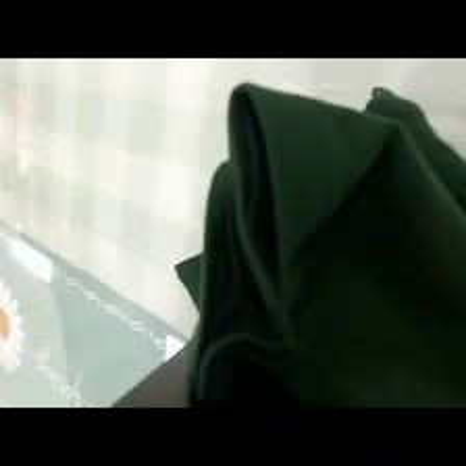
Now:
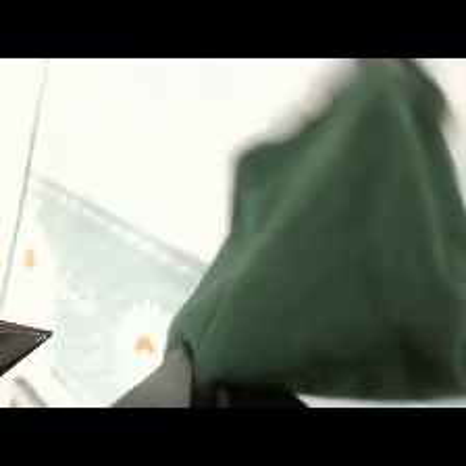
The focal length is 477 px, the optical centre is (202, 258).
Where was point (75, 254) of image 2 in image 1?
[59, 326]
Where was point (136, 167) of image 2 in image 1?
[114, 218]
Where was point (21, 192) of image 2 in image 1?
out of view
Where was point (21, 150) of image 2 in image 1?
out of view
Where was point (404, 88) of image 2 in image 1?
out of view
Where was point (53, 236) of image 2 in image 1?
[30, 298]
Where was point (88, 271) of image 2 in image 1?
[76, 350]
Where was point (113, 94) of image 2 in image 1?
[70, 113]
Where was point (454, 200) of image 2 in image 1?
out of view
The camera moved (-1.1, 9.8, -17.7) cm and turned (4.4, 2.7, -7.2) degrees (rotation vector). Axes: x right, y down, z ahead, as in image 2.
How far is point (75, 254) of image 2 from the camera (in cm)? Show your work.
Same point in image 1: (59, 326)
Lens distortion: small
Without the rotation = (59, 326) rotated by (-4.4, -2.7, 7.2) degrees = (22, 345)
Parallax in y = 345 - 254 = 91 px
Pixels from centre = 345 - 258 = 87 px
Depth = (focal length * move down - pixels from centre * move ahead) / parallax = (477 * 9.8 - 87 * (-17.7)) / 91 = (4674.6 - (-1539.9)) / 91 = 6214.5 / 91 = 68.3 cm
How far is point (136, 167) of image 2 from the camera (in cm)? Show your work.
Same point in image 1: (114, 218)
Lens distortion: small
Without the rotation = (114, 218) rotated by (-4.4, -2.7, 7.2) degrees = (94, 242)
Parallax in y = 242 - 167 = 75 px
Pixels from centre = 242 - 258 = -16 px
Depth = (focal length * move down - pixels from centre * move ahead) / parallax = (477 * 9.8 - (-16) * (-17.7)) / 75 = (4674.6 - 283.2) / 75 = 4391.4 / 75 = 58.6 cm
